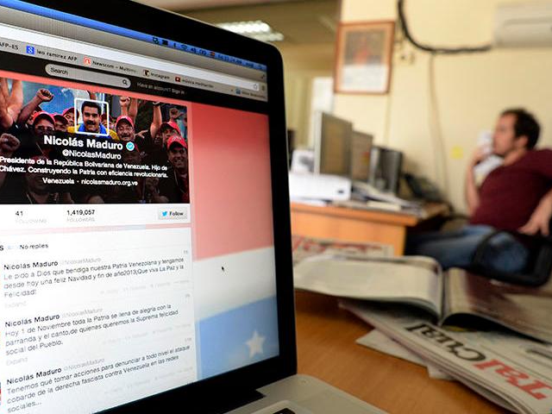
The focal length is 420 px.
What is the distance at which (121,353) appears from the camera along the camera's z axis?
28 centimetres

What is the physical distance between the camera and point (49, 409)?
255mm

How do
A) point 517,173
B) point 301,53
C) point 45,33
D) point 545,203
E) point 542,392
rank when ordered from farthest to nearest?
1. point 301,53
2. point 517,173
3. point 545,203
4. point 542,392
5. point 45,33

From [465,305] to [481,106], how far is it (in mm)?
2361

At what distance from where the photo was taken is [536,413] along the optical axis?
0.37 metres

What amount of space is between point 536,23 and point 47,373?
282cm

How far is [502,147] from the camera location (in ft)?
7.68

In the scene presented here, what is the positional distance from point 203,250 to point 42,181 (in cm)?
12

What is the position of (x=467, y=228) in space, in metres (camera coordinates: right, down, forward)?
(0.97, 0.11, 2.12)

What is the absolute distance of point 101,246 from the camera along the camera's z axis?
0.28m

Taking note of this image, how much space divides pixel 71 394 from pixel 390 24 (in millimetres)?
2899

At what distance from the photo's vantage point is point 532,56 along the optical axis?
2438mm

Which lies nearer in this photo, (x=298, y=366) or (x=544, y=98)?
(x=298, y=366)

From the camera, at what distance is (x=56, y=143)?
27 cm

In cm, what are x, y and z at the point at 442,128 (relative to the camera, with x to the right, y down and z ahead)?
(107, -51, 268)

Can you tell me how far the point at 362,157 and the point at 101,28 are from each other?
2.16 meters

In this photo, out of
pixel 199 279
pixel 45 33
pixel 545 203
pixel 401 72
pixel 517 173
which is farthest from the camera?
pixel 401 72

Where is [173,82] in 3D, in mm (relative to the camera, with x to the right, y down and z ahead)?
(-79, -97, 324)

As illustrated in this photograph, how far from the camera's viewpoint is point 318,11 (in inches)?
134

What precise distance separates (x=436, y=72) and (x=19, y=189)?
2.80 meters

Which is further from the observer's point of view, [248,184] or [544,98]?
[544,98]

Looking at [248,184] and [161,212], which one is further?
[248,184]

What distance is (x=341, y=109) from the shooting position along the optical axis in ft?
9.46
